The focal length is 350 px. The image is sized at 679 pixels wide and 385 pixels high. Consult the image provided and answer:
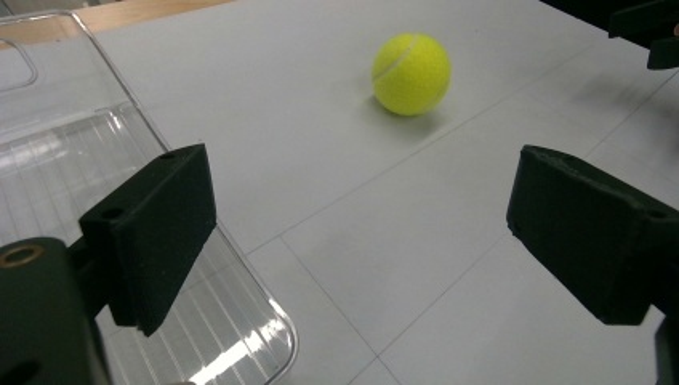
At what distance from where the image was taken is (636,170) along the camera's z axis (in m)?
0.31

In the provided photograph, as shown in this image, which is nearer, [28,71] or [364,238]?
[364,238]

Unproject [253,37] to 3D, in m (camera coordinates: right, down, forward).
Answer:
(-0.091, -0.164, 0.367)

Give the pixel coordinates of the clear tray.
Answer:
(72, 161)

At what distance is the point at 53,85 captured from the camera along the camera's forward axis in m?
0.28

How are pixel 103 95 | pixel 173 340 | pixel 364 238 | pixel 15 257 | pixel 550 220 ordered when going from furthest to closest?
pixel 103 95
pixel 364 238
pixel 173 340
pixel 550 220
pixel 15 257

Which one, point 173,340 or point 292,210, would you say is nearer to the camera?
point 173,340

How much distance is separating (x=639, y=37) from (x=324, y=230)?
559 millimetres

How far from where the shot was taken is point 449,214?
25.2 cm

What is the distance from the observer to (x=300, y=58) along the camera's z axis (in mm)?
353

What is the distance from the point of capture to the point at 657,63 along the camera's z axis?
281 millimetres

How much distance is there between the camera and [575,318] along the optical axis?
0.701ft

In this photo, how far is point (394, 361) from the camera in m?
0.18

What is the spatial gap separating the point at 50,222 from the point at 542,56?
1.671 feet

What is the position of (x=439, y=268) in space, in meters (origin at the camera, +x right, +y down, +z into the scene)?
(0.064, 0.049, 0.223)

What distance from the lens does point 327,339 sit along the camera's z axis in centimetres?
18.7

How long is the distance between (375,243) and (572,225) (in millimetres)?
158

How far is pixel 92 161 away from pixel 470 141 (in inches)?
11.59
